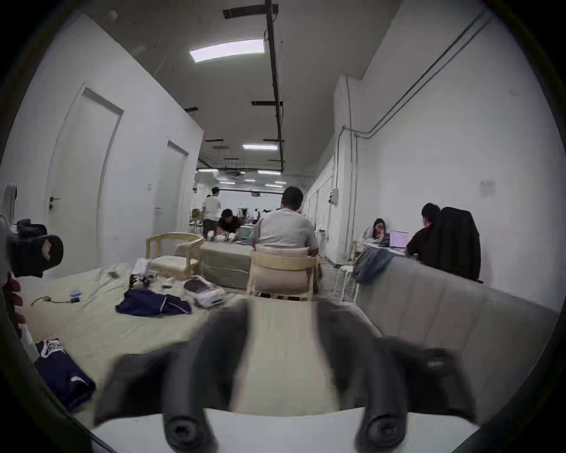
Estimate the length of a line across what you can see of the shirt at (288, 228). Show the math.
Real size ≈ 49.5 cm
Opposite edges: (255, 227), (314, 229)
Size in the image = √((314 - 255)² + (229 - 227)²) = 59 px
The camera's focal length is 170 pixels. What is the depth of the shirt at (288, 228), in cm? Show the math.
Distance from the camera = focal length × real size / size in the image = 170 × 49.5 / 59 = 142.6 cm
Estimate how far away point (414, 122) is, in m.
1.744
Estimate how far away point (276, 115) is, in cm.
383.8
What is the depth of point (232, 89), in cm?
428.2
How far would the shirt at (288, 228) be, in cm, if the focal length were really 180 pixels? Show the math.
Distance from the camera = focal length × real size / size in the image = 180 × 49.5 / 59 = 151.0 cm
